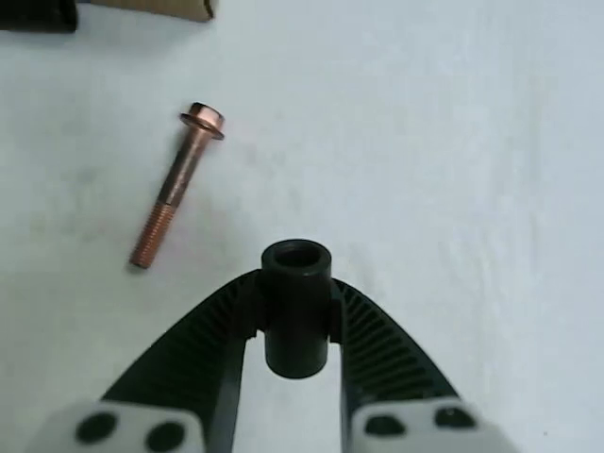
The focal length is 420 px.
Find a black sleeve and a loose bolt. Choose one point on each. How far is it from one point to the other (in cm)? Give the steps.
Black sleeve: pixel (297, 348), depth ≈ 12.9 cm
Loose bolt: pixel (178, 185), depth ≈ 18.4 cm
Offset in the image plane ≈ 7.6 cm
Depth offset = 18.4 - 12.9 = 5.5 cm
Total distance = sqrt(offset in the image plane^2 + depth offset^2) = sqrt(7.6^2 + 5.5^2) = 9.4 cm
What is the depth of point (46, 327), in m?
0.183
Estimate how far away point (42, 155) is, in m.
0.192
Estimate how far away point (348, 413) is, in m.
0.080
